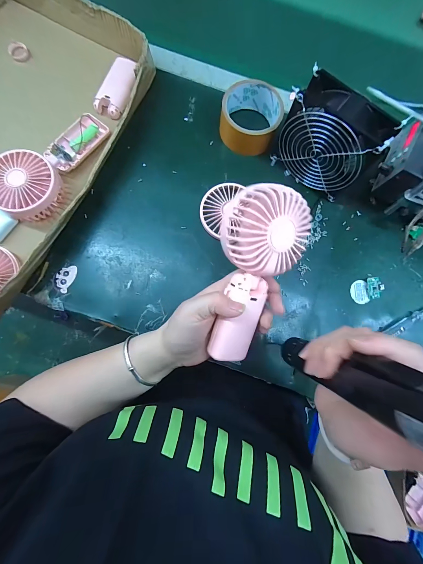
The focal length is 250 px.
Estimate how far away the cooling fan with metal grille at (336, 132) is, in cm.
33.0
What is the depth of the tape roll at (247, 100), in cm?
37.3
